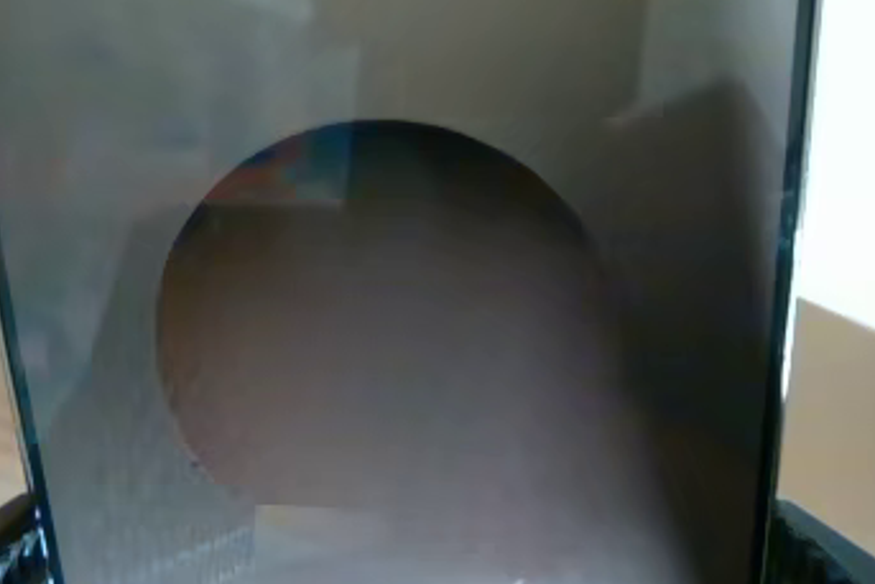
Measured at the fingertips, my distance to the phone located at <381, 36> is 6 centimeters.
